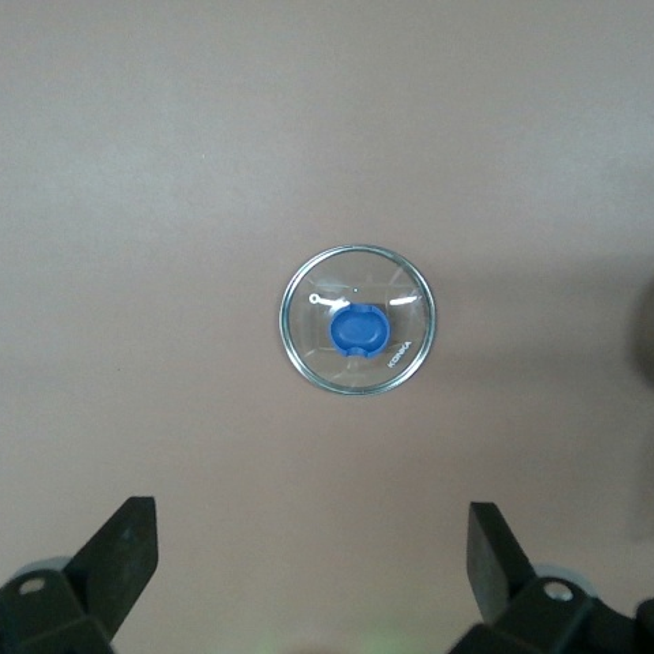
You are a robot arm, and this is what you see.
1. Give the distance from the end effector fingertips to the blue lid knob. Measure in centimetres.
37.3 cm.
